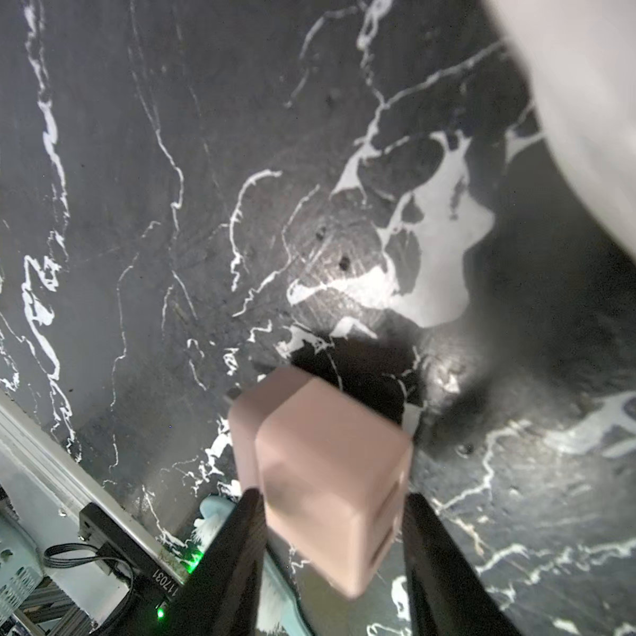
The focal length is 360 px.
**How far are the tips of the gripper jaws from the small pink plug at (323, 473)? Round it.**
2cm.

